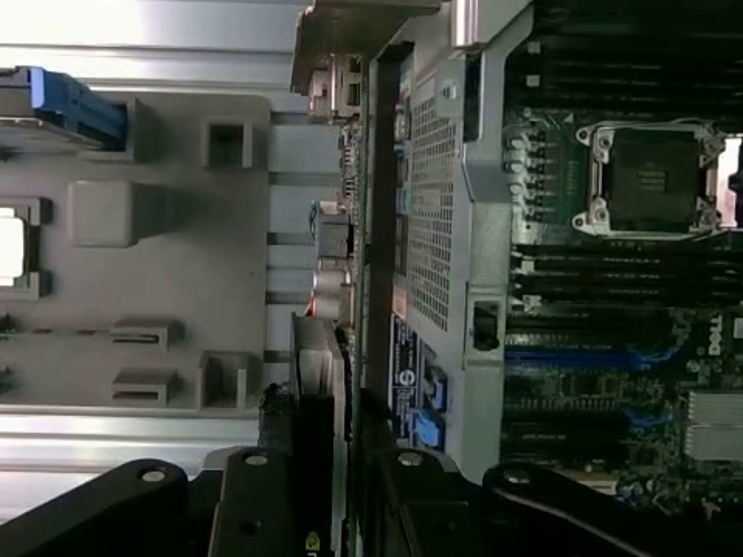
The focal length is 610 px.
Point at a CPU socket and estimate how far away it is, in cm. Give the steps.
Position in the image: (652, 177)
Edges: (590, 181), (715, 181)
Apparent size = 715 − 590 = 125 px
Actual size ≈ 8.0 cm
Distance from the camera = focal length × actual size ÷ apparent size = 610 × 8.0 ÷ 125 = 39.0 cm
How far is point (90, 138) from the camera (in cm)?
31.3
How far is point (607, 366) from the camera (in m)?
0.392
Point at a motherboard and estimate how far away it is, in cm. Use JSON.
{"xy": [647, 146], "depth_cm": 38.7}
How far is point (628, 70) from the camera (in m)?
0.384
